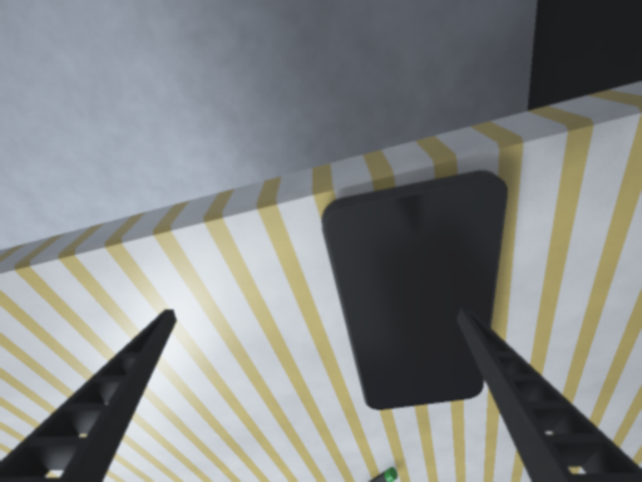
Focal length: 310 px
Query: Any idea how far the surface at (289,166) is from the phone at (416,283)?
Result: 732 mm
Query: So which is further, the surface at (48,52) or the phone at (416,283)?
Result: the surface at (48,52)
Query: Is it the case that the surface at (289,166) is closer to the camera than the surface at (423,195)?
Result: no
Query: Tell me how far into the scene the surface at (487,62) sits, measured from the camera.
Result: 707 mm
Query: Depth of the surface at (26,358) minus depth of the surface at (460,211)?
Result: 61 mm
Query: Estimate how far the surface at (423,195) lies from the surface at (485,252) in the physical scene.
Result: 44 mm
Query: Estimate the camera's range to the surface at (485,252).
Result: 139 mm
